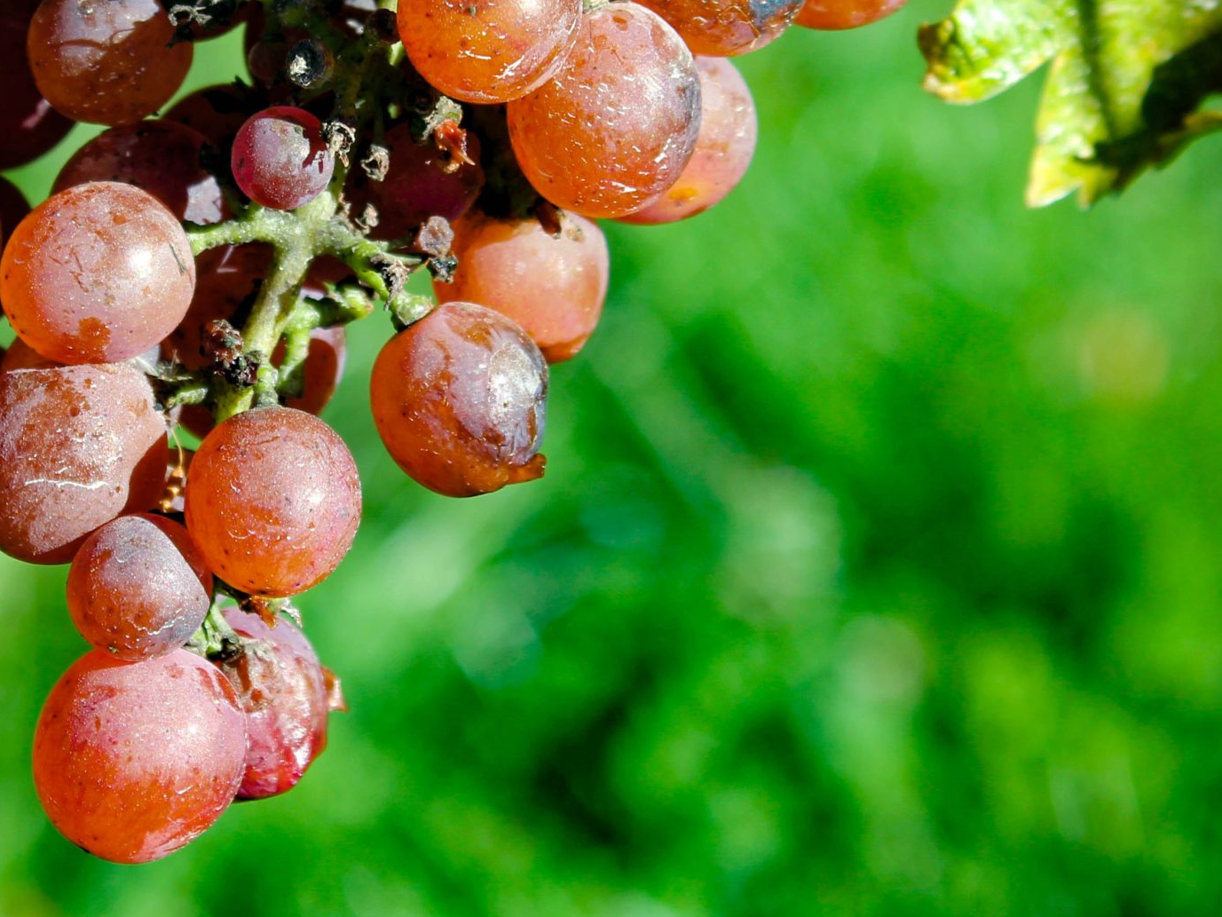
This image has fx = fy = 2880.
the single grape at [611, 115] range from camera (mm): 204
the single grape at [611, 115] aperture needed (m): 0.015
